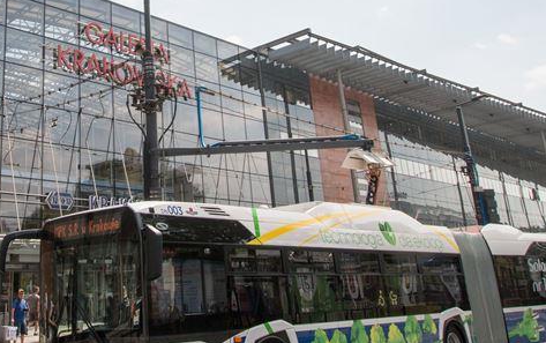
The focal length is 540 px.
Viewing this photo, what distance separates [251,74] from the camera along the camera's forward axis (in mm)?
36483

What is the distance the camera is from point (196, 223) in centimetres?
747

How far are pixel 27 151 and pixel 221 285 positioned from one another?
2066 centimetres

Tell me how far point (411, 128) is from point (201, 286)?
137ft

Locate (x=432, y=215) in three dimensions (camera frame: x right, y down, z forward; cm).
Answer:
(1299, 362, 4480)

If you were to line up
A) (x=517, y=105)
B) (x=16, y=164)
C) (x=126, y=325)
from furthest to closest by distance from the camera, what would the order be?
(x=517, y=105)
(x=16, y=164)
(x=126, y=325)

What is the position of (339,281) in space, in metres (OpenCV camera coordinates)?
(1.13, 1.85, 9.12)

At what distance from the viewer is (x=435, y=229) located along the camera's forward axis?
1212 centimetres

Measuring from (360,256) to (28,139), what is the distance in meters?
20.3

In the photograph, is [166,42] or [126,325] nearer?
[126,325]

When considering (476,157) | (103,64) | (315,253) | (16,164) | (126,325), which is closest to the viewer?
(126,325)

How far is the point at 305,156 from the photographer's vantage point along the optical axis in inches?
1442

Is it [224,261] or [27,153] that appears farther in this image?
[27,153]

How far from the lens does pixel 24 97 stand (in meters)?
25.6

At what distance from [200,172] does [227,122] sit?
4.29 metres

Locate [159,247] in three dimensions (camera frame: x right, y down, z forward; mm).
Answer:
(-1309, 882, 6192)

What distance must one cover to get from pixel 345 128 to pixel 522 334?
24546mm

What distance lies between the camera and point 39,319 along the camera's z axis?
763 centimetres

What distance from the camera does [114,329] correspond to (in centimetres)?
652

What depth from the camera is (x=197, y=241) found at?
24.0ft

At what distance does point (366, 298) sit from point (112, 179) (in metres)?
20.5

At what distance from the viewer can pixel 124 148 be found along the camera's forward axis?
28.5m
